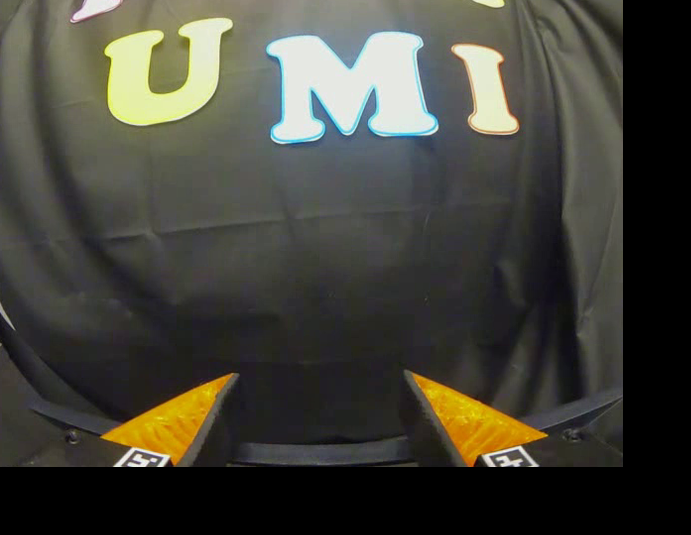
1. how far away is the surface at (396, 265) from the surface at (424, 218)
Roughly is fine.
14 centimetres
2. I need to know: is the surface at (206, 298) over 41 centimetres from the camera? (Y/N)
Y
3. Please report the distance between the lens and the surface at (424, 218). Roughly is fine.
69 centimetres
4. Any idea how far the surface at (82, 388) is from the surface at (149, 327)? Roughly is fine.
44 centimetres
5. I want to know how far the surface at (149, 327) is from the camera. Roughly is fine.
73 centimetres
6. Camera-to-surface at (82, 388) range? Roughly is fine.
74 centimetres
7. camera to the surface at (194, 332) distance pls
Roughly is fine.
74 centimetres
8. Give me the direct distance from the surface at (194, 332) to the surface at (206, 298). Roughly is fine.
12 centimetres
